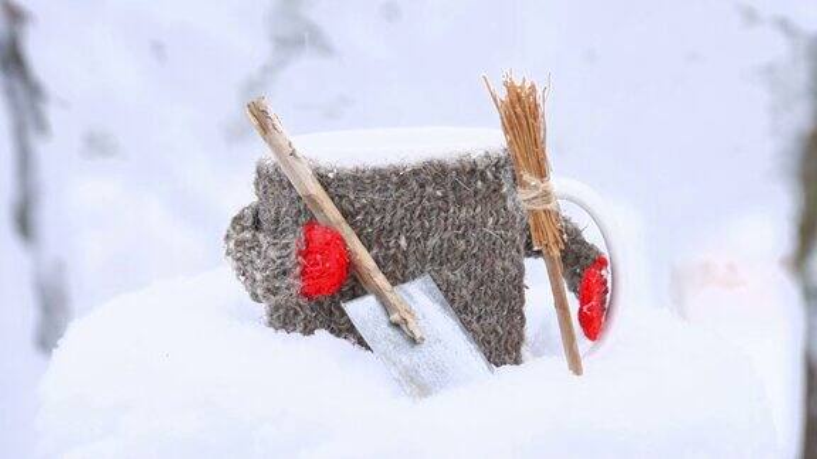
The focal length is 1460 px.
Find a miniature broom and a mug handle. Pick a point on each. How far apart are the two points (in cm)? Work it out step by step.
Miniature broom: at (536, 193), depth ~ 46.0 cm
Mug handle: at (606, 233), depth ~ 48.3 cm
Difference in the image plane ~ 2.8 cm
Depth difference = 48.3 - 46.0 = 2.3 cm
Distance = sqrt(difference in the image plane**2 + depth difference**2) = sqrt(2.8**2 + 2.3**2) = 3.6 cm
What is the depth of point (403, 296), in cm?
46.3
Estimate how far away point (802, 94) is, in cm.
58.0
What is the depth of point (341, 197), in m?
0.458
